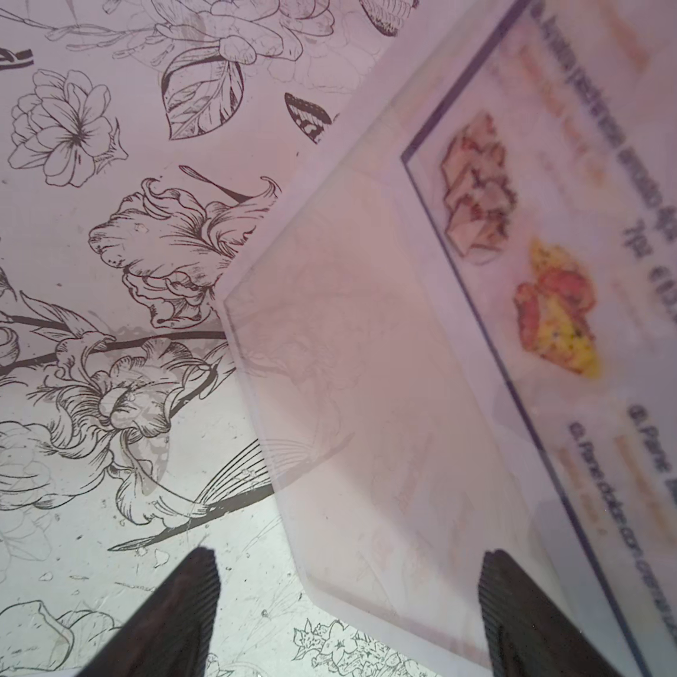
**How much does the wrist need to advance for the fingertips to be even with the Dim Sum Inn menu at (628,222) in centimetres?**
0.7

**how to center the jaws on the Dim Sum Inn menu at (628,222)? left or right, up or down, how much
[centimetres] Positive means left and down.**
(-4.7, -7.5)

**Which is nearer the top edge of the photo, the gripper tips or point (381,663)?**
the gripper tips

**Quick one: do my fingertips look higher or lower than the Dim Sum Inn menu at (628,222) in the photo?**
lower

